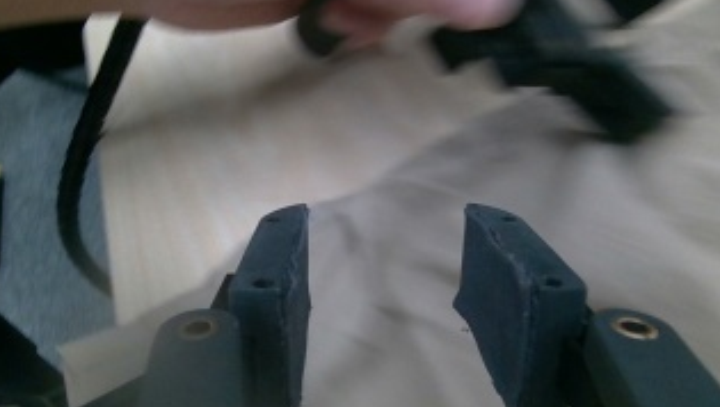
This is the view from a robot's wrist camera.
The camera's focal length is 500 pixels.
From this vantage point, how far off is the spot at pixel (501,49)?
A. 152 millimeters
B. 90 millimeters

A

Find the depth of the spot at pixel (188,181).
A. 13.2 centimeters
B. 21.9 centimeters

B

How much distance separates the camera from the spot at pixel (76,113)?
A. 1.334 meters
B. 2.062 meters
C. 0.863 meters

A

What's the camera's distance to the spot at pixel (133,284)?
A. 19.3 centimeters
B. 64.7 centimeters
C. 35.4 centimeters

A

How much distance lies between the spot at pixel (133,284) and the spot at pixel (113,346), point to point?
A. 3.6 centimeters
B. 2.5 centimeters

B

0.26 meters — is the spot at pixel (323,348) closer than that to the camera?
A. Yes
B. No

A

